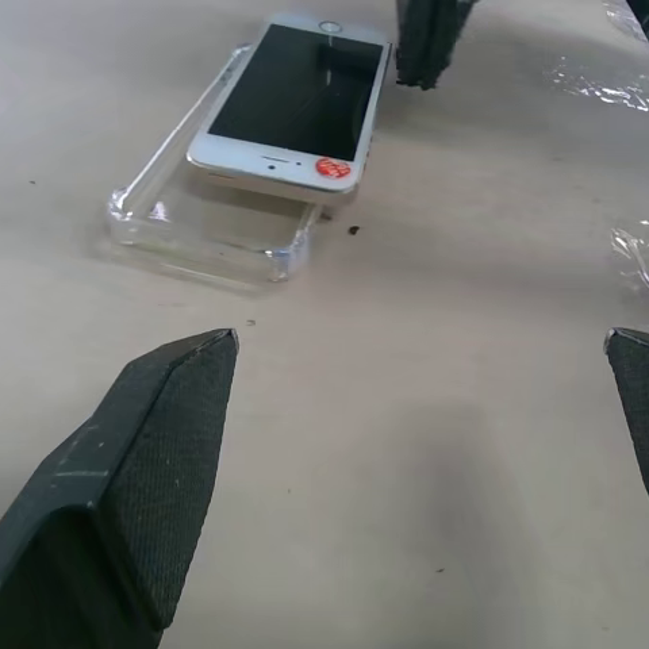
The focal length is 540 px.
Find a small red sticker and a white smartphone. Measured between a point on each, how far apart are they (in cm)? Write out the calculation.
Small red sticker: at (327, 168), depth ≈ 16.9 cm
White smartphone: at (291, 118), depth ≈ 18.5 cm
Gap in the image plane ≈ 2.6 cm
Depth gap = 18.5 − 16.9 = 1.6 cm
Total distance = √(gap in the image plane² + depth gap²) = √(2.6² + 1.6²) = 3.1 cm
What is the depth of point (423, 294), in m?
0.162
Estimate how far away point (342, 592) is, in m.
0.104
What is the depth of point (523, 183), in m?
0.209
